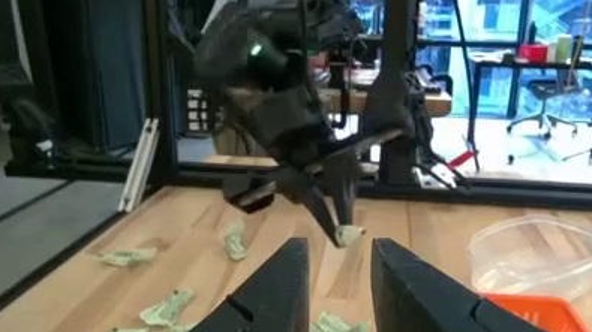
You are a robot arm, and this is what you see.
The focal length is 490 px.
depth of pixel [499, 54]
~4.228 metres

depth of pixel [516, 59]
~4.114 metres

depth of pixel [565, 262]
~0.523 metres

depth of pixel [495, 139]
~4.098 metres

